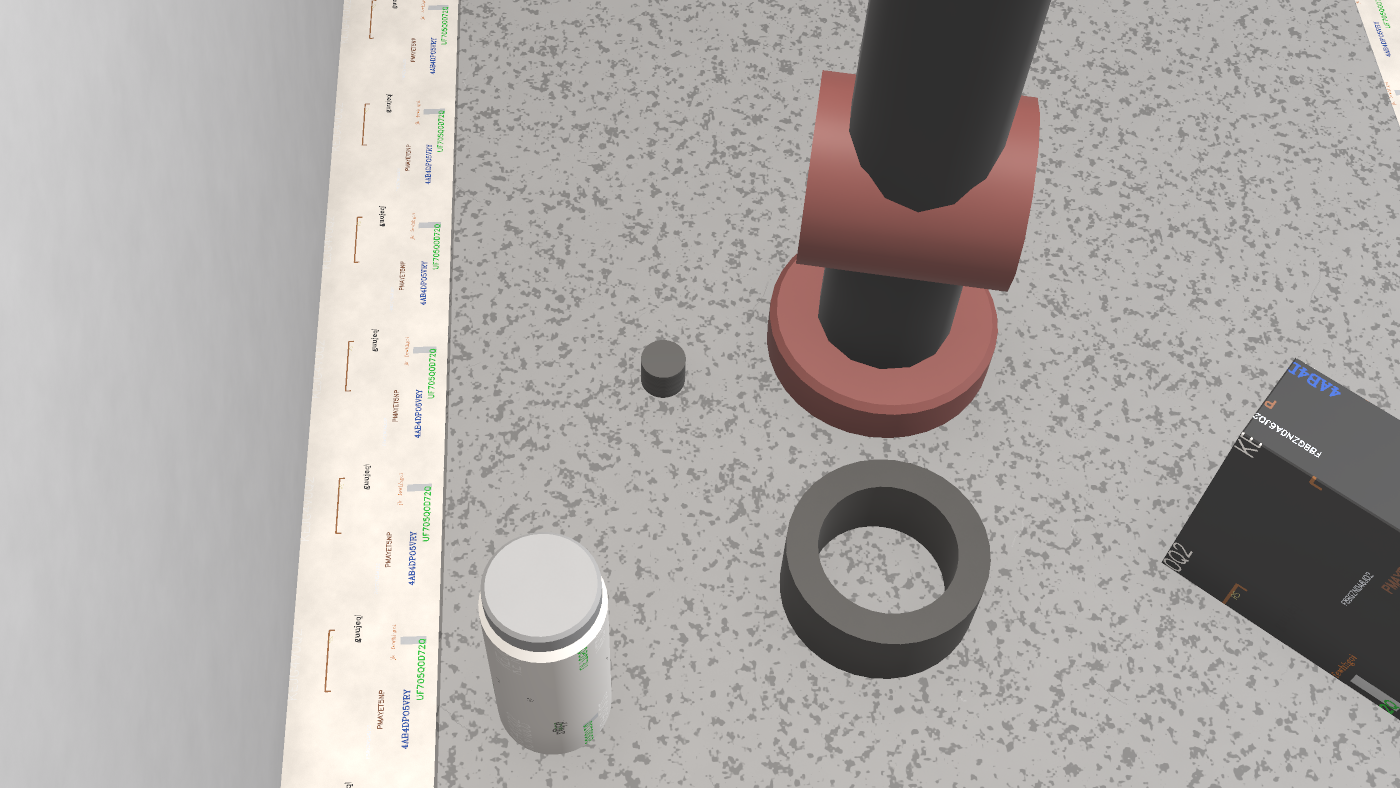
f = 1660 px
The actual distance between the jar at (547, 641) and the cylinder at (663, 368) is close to 266 mm.
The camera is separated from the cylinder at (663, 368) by 978 mm.
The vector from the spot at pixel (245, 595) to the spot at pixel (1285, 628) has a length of 1092 mm.
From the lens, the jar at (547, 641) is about 750 mm away.
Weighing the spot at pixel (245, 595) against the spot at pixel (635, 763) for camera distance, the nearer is the spot at pixel (635, 763).
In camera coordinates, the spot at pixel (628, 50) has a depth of 1140 mm.
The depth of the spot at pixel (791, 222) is 1067 mm.
